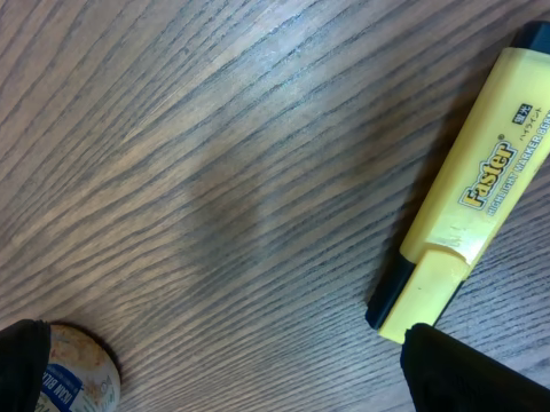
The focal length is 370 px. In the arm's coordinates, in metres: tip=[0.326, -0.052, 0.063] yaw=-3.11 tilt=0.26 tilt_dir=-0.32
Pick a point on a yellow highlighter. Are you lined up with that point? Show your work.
Yellow highlighter: at (542, 78)
Where the gripper would land: (268, 233)
Error right in the image ~ 0.079 m
Error up in the image ~ 0.064 m
Image right, in the arm's axes = (cos(yaw), sin(yaw)) = (cos(-3.11), sin(-3.11)) = (-1.000, -0.032)
Image up, in the arm's axes = (-sin(yaw), cos(yaw)) = (0.032, -1.000)
Move = error right * image right + error up * image up = 0.079 * (-1.000, -0.032) + 0.064 * (0.032, -1.000) = (-0.077, -0.067) m
New position = tip + move = (0.326, -0.052) + (-0.077, -0.067) = (0.249, -0.119) m
Length of the move = sqrt((-0.077)**2 + (-0.067)**2) = 0.102 m
Lined up (within 0.02 m)? 0.102 >= 0.02, so no
